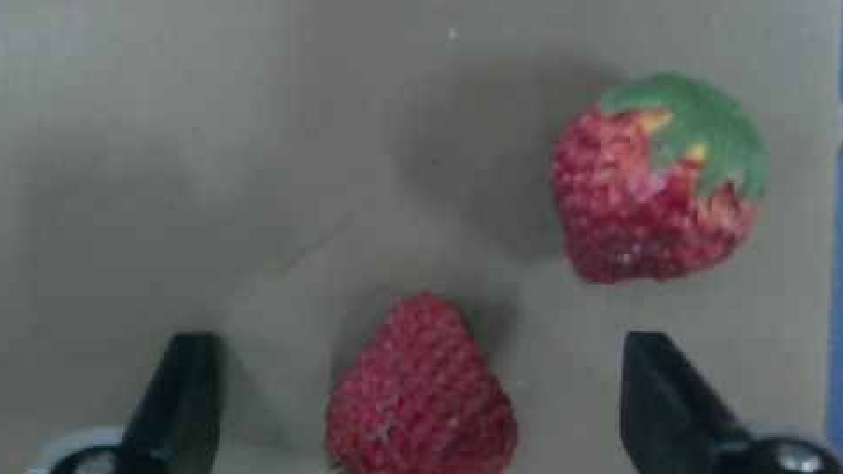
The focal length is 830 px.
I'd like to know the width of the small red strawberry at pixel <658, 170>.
3.2 centimeters
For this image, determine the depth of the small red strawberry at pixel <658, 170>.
12.1 centimeters
